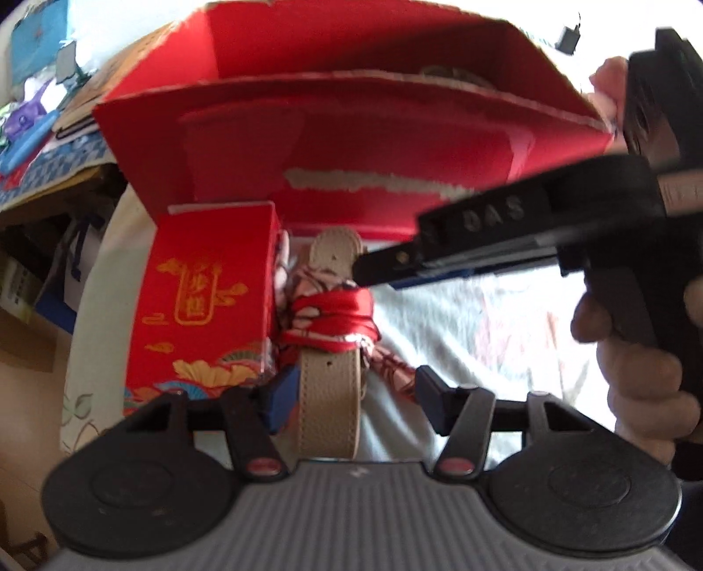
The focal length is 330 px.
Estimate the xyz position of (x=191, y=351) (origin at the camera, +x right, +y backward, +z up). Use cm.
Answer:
(-8.6, -14.7, -3.0)

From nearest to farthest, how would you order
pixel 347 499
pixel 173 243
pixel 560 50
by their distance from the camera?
1. pixel 347 499
2. pixel 173 243
3. pixel 560 50

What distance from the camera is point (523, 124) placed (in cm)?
13.7

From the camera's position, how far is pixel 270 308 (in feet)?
0.549

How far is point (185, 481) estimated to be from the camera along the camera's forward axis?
0.048 meters

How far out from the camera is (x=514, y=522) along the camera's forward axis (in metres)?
0.042

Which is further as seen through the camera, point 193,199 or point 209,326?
point 193,199

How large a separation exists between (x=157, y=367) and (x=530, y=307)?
247mm

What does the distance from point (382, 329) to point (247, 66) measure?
11.59 inches

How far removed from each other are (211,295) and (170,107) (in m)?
0.101

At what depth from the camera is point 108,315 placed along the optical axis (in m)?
0.192

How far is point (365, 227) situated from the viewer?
0.720 feet

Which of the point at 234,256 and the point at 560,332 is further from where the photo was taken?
the point at 560,332

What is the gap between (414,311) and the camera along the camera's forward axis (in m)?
0.213

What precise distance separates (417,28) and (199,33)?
20.3cm

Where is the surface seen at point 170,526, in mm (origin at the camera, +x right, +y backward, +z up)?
(-31, -36, -38)

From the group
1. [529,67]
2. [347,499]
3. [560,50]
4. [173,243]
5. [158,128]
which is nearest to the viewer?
[347,499]

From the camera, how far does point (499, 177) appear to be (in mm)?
174

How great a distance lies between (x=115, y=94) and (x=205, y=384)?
17.3cm

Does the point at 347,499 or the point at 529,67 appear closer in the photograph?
the point at 347,499

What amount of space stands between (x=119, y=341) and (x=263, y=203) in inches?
5.73

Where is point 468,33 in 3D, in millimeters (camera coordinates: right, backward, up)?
(103, -232, 252)

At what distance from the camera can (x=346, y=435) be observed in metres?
0.153
